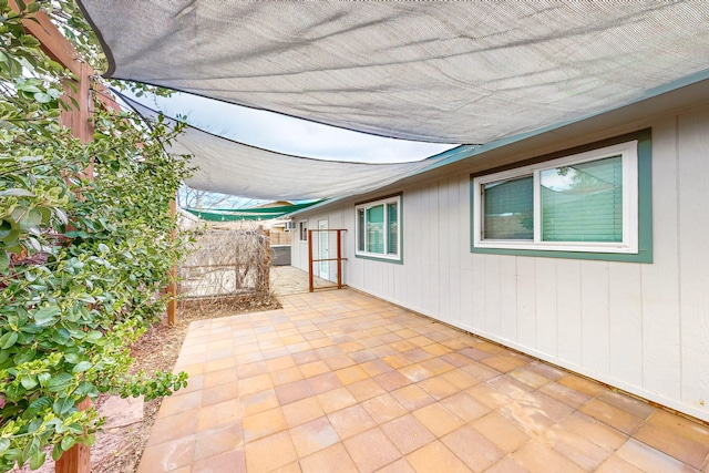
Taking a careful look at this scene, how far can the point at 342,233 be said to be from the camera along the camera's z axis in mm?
7418

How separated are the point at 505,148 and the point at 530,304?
68.7 inches

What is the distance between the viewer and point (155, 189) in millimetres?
1965

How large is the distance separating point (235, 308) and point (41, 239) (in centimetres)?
456

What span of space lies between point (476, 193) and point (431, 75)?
2574mm

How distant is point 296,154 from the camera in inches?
103

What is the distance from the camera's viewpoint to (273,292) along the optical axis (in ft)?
18.5

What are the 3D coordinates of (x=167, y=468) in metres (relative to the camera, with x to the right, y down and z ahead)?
(-1.14, 1.42, 1.64)

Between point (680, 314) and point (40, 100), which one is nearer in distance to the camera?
point (40, 100)

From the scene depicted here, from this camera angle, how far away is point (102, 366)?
796 mm

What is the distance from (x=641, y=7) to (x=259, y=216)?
25.1 ft

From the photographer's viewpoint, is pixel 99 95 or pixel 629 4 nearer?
pixel 629 4

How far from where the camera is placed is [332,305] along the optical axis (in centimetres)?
519

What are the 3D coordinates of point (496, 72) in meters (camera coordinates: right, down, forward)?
(0.69, -0.79, 1.29)

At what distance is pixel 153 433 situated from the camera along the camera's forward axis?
1911 mm

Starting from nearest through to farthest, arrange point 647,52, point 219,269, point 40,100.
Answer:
point 40,100, point 647,52, point 219,269

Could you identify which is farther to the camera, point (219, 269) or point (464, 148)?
point (219, 269)

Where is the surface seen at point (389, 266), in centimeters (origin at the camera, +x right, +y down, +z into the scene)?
(70, 60, 539)

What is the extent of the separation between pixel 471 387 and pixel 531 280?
140 centimetres

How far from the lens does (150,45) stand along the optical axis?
1139mm

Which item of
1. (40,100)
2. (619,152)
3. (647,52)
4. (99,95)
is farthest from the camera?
(619,152)

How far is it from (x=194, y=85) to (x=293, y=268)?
10169mm

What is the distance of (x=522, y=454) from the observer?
1.69m
